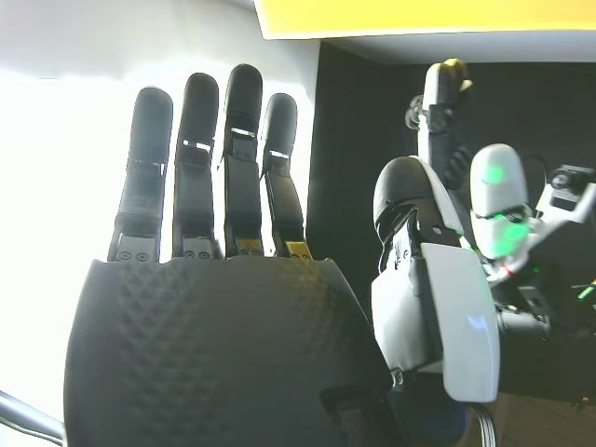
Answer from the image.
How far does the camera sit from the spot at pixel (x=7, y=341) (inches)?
approx. 11.7 in
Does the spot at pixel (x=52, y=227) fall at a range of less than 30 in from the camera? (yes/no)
yes
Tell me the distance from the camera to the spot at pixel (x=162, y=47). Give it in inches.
approx. 14.2 in
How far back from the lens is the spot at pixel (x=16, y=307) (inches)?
approx. 11.7 in
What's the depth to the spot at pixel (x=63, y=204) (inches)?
approx. 12.3 in
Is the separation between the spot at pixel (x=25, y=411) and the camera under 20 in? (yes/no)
yes
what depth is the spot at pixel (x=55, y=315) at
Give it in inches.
approx. 12.7 in
